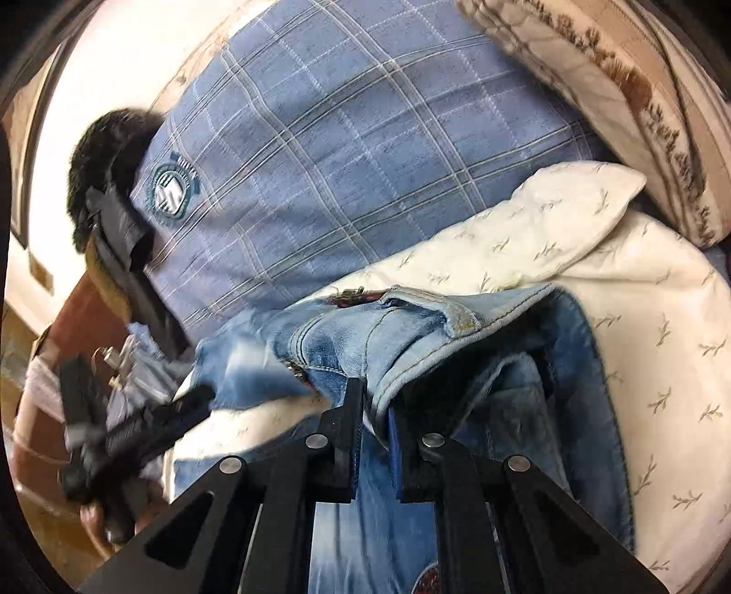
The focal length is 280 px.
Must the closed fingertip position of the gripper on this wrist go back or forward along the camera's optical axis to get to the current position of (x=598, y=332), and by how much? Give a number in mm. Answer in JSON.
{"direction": "forward", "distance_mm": 27}

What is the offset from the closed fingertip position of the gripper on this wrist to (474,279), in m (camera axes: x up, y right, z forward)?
(0.066, 0.094, 0.114)

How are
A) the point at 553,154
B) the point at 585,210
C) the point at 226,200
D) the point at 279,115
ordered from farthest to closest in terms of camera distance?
1. the point at 226,200
2. the point at 279,115
3. the point at 553,154
4. the point at 585,210

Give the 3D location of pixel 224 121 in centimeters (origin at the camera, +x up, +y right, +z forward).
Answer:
(27.0, -20.7, 29.2)

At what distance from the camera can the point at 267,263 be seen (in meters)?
0.404

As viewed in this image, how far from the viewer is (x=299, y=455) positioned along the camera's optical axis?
69 mm

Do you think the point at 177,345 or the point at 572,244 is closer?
the point at 572,244

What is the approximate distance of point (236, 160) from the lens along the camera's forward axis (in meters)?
0.324

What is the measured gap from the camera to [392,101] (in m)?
0.256

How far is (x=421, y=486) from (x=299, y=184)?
14.12 inches

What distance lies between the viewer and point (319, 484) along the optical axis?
64mm

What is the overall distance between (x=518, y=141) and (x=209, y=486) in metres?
0.368

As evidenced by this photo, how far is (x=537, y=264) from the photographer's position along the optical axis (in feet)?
0.667

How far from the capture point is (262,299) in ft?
1.451

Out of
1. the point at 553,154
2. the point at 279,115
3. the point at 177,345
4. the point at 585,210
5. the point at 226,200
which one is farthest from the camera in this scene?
the point at 177,345

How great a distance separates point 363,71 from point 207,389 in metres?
0.368

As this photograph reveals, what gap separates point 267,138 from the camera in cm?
30.3

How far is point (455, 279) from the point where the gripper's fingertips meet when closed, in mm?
169

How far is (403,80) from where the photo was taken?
0.239 meters

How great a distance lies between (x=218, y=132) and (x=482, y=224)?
37.9cm

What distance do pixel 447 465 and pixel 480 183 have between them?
0.307m

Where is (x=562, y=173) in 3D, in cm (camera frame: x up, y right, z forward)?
(13.0, 18.1, 19.6)

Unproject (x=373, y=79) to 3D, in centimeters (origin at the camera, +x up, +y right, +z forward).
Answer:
(26.9, 0.3, 24.4)

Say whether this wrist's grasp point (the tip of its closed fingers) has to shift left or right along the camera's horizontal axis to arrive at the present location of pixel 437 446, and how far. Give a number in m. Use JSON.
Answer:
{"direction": "right", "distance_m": 0.018}

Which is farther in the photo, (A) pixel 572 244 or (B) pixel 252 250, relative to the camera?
(B) pixel 252 250

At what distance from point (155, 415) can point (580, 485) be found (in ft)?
0.920
